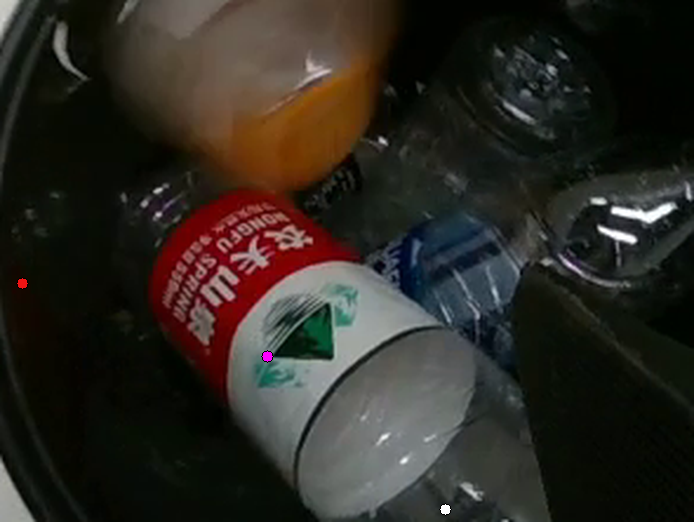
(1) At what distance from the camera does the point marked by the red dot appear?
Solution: 24.3 centimetres
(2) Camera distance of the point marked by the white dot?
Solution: 23.3 centimetres
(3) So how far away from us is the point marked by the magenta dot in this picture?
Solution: 25.6 centimetres
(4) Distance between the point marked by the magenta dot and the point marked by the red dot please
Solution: 6.9 centimetres
